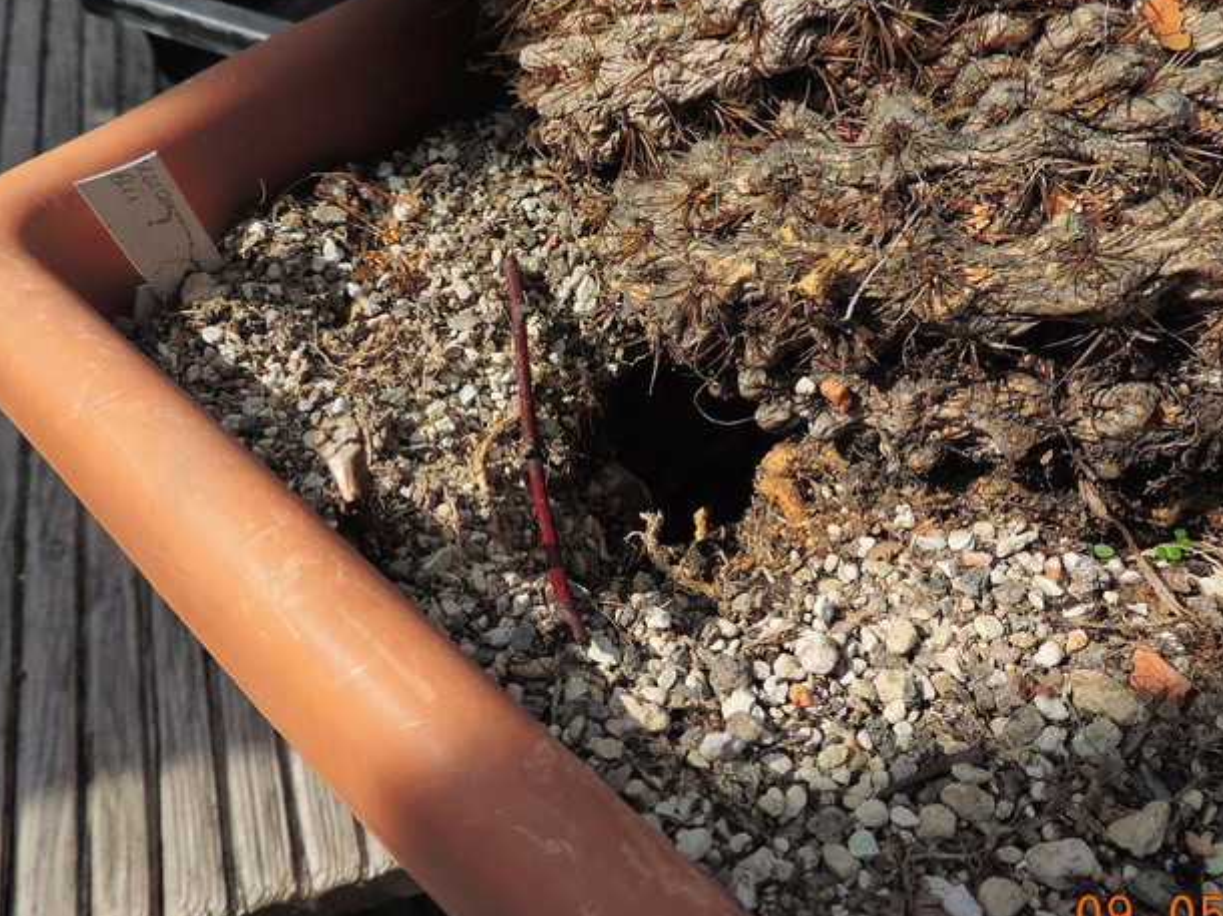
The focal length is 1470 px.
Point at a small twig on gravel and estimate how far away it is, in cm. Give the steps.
Position in the image: (538, 455)
Edges: (506, 255), (578, 640)
Span in pixels = sqrt((578 - 506)^2 + (640 - 255)^2) = 392 px
Real span ≈ 10.0 cm
Distance from the camera = focal length * real span / span in pixels = 1470 * 10.0 / 392 = 37.5 cm
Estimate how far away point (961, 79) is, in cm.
33.8
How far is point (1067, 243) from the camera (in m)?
0.321
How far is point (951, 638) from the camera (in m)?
0.350
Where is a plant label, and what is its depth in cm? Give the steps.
Position in the image: (151, 225)
Edges: (115, 169), (185, 275)
Span in pixels = sqrt((185 - 115)^2 + (275 - 169)^2) = 127 px
Real span ≈ 3.3 cm
Distance from the camera = focal length * real span / span in pixels = 1470 * 3.3 / 127 = 38.2 cm
